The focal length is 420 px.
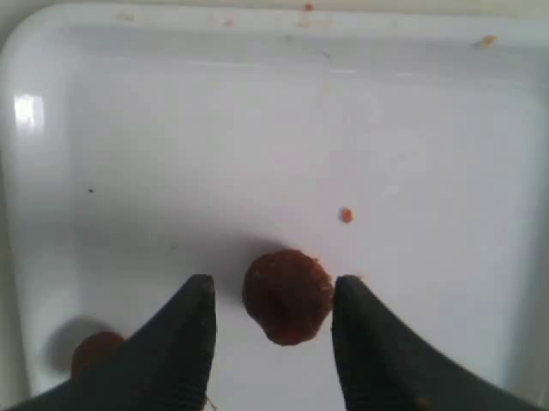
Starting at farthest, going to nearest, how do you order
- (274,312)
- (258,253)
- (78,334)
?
(78,334) > (258,253) > (274,312)

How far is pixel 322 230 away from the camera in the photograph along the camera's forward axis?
0.478 feet

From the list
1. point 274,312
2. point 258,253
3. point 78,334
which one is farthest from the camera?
point 78,334

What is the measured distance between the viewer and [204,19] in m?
0.130

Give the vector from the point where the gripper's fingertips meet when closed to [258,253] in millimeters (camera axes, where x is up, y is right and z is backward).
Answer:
(9, -5, -31)

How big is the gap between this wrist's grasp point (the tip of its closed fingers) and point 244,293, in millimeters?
26

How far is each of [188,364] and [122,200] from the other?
84 mm

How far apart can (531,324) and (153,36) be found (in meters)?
0.155

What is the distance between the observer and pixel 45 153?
0.155m

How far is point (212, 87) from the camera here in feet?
0.458

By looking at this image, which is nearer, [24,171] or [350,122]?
[350,122]

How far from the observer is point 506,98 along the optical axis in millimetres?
125

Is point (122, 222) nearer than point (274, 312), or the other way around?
point (274, 312)

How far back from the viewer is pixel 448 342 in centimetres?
14.9

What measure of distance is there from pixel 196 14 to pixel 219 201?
6.1cm

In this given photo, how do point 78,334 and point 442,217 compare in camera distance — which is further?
point 78,334

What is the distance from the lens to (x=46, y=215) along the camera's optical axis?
0.162 m

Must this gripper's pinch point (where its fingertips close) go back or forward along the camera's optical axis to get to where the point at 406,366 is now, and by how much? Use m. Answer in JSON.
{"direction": "back", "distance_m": 0.046}

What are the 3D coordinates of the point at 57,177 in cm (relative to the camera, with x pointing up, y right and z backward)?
(0.4, -8.0, -15.8)

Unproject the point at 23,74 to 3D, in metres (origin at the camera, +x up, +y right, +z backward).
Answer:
(0.039, -0.085, -0.146)

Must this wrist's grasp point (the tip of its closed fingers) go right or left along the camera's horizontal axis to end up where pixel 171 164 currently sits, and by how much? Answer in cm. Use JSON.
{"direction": "left", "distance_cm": 3.5}

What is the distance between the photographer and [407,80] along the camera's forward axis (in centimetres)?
12.9

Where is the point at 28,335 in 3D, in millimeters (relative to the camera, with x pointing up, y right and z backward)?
(-59, -99, -174)

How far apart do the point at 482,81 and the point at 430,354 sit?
8.4 cm

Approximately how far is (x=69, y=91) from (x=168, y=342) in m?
0.106

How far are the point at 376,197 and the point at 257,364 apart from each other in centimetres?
8.0

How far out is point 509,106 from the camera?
4.96 inches
